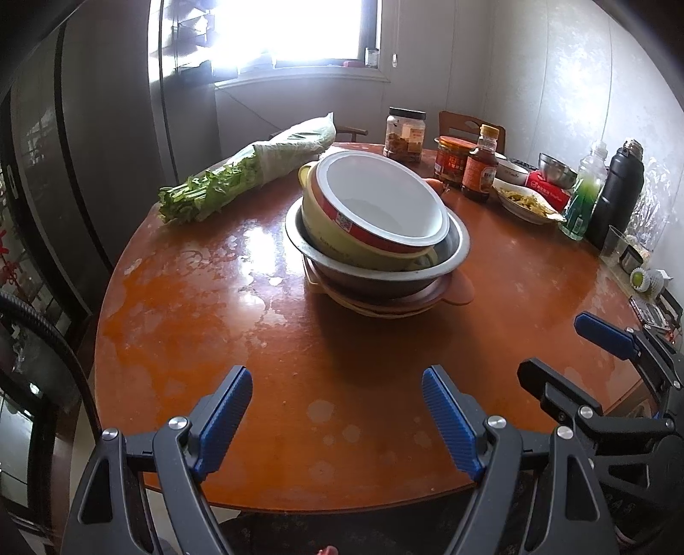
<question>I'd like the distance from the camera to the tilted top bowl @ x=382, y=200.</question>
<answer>Approx. 22 centimeters.</answer>
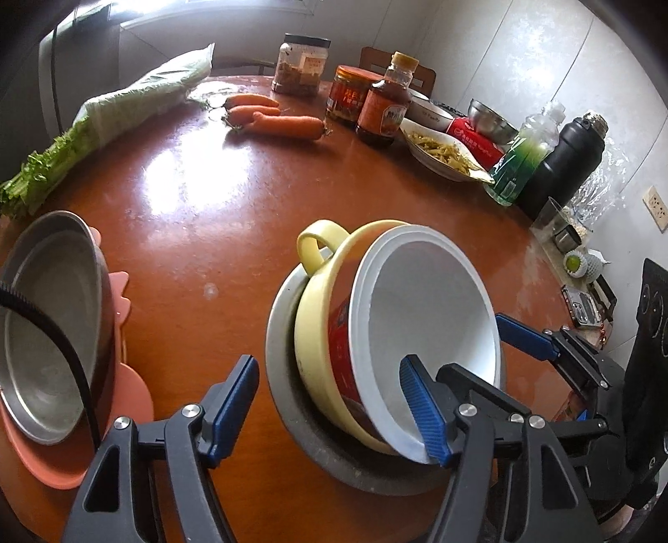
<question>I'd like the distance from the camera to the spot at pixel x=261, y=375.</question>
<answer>Approx. 14 centimeters.</answer>
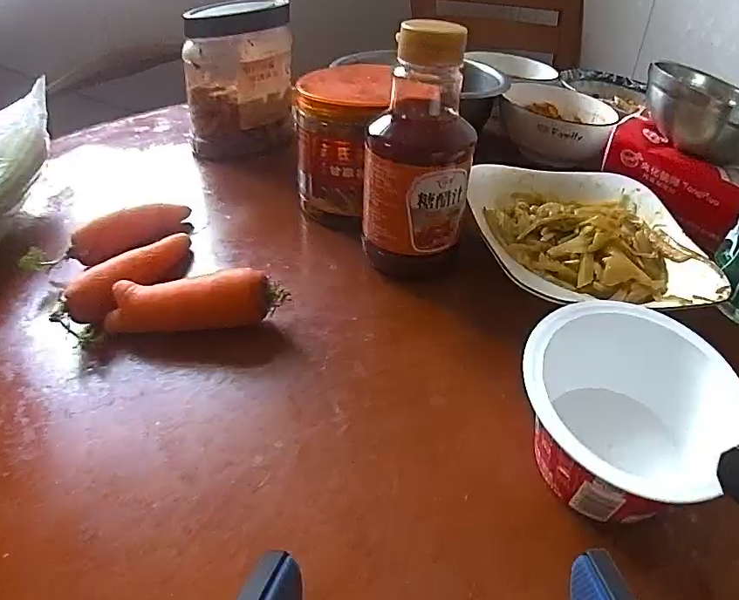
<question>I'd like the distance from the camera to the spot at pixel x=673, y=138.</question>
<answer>Approx. 37 centimeters.</answer>
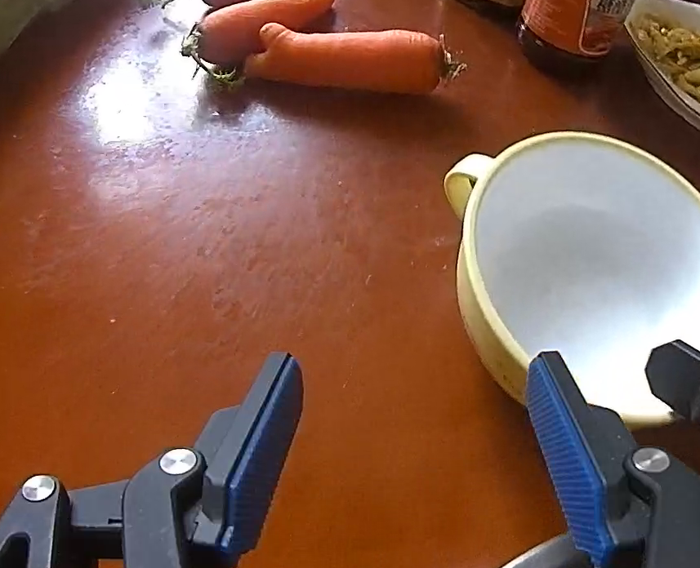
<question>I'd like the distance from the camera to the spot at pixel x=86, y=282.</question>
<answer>Approx. 19 centimeters.</answer>
